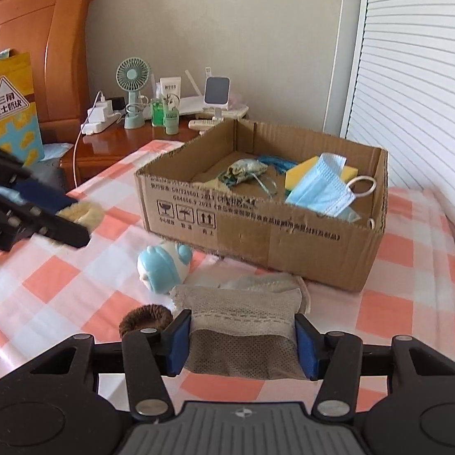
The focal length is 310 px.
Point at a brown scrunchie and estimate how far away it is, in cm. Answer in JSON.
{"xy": [145, 317], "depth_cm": 24.4}
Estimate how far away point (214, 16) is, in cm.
76.1
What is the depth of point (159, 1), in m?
0.71
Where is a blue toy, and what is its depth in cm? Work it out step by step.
Location: (163, 268)
Endpoints: (136, 263), (189, 271)
Size in the image = sqrt((189 - 136)^2 + (271 - 263)^2) = 54 px
Actual size: about 4.7 cm
Depth = focal length * actual size / size in the image = 310 * 4.7 / 54 = 27.0 cm
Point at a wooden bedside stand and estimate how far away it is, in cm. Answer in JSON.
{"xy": [105, 150], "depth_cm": 67.4}
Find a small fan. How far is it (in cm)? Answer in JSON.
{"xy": [132, 88], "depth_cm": 73.8}
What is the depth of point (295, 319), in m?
0.14
